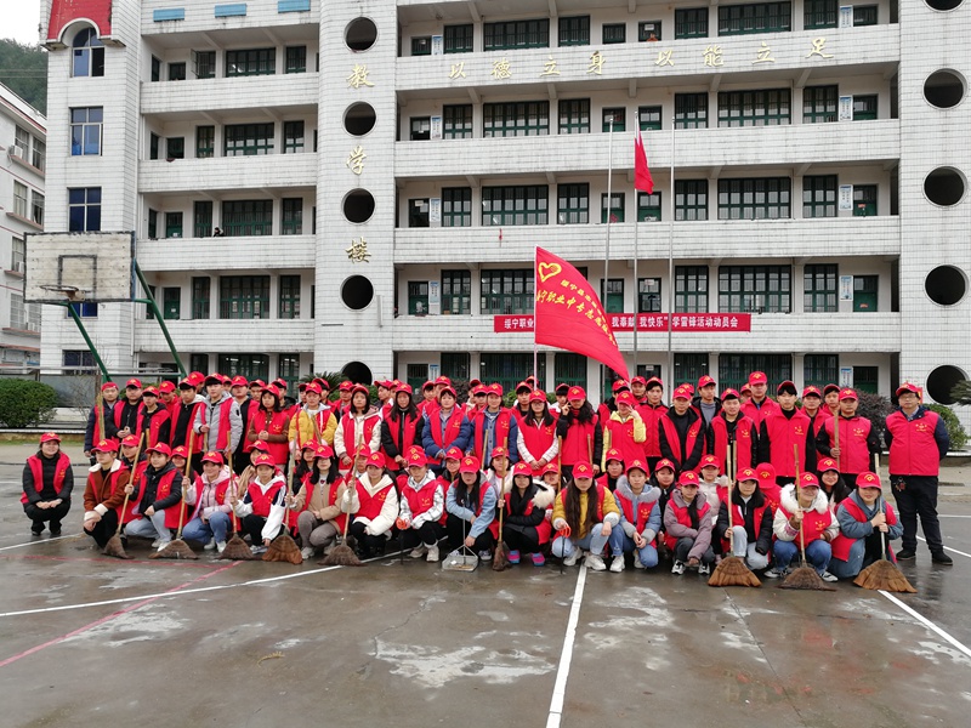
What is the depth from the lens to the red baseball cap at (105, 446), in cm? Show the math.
Opposite edges: (94, 447), (119, 447)
True span parallel to the image plane ≈ 24.8 cm
Span in pixels = 119 - 94 = 25 px
Focal length ≈ 760 px
Distance = focal length * true span / span in pixels = 760 * 24.8 / 25 = 753.9 cm
